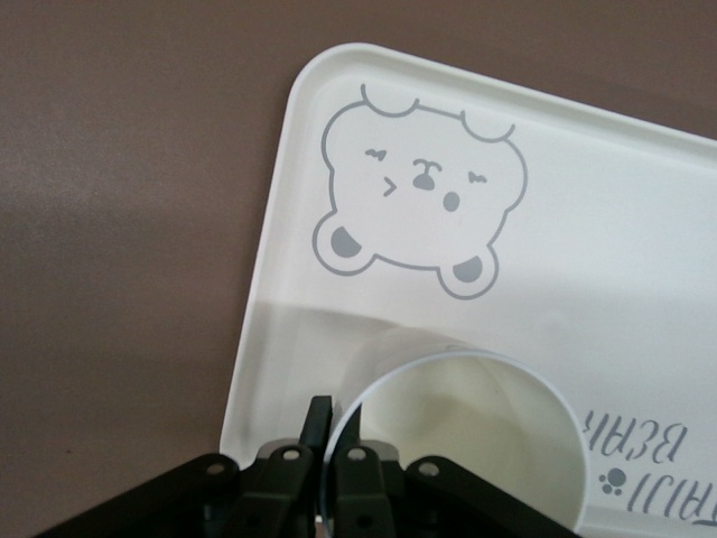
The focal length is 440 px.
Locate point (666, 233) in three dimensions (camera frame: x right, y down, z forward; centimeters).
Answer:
(16.2, -2.1, 22.9)

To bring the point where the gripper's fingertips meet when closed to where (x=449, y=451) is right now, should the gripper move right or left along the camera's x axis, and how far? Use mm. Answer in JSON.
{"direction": "right", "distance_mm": 51}

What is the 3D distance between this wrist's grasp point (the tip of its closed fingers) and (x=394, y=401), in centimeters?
4.9

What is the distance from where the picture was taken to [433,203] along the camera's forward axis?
0.699ft

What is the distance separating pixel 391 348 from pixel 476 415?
0.168 feet

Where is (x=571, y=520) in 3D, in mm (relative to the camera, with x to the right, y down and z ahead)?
(67, 78, 136)

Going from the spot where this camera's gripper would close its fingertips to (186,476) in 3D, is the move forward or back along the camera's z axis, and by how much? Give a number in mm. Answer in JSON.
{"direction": "back", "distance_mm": 58}

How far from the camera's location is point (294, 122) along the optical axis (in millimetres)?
198

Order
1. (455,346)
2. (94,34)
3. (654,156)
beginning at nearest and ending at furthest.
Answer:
(455,346)
(94,34)
(654,156)

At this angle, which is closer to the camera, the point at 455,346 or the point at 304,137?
the point at 455,346

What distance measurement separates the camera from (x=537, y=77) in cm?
21.8

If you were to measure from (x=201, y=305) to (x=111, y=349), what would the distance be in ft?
0.151

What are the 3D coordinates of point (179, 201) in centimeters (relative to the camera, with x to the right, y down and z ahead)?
(-8.5, -3.4, 20.2)

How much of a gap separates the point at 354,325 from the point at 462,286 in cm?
5.7

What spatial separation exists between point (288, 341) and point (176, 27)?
0.154m

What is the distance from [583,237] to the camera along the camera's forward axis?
8.81 inches

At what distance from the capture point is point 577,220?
0.223 meters

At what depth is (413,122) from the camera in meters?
0.209

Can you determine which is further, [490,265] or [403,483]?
[490,265]

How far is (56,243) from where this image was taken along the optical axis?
19.7 centimetres

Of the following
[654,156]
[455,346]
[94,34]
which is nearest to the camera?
[455,346]

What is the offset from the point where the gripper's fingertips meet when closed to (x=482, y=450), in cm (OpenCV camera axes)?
(6.2, 1.3, 2.1)

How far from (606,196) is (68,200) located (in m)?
0.262

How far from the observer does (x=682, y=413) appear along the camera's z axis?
238 mm

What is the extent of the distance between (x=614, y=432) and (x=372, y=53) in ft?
0.758

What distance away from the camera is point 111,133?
19.7 cm

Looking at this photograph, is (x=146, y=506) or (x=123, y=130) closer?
(x=146, y=506)
